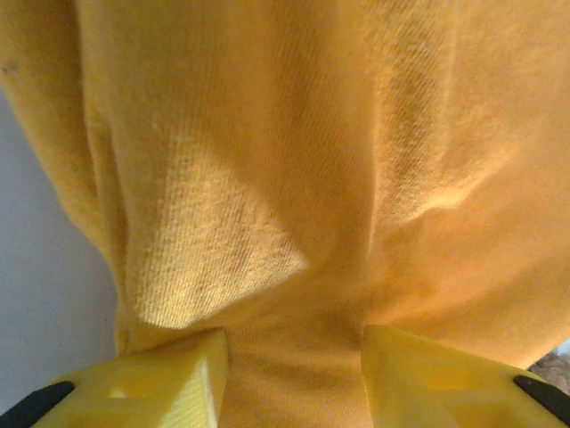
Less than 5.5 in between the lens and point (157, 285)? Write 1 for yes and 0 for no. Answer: 1
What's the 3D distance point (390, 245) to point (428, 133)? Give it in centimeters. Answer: ~3.1 cm
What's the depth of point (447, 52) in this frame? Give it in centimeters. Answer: ~6.7 cm
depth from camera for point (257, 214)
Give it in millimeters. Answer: ~69 mm
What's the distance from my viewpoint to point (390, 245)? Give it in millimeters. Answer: ~91 mm
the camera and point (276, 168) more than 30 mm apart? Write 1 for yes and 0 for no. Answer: 1
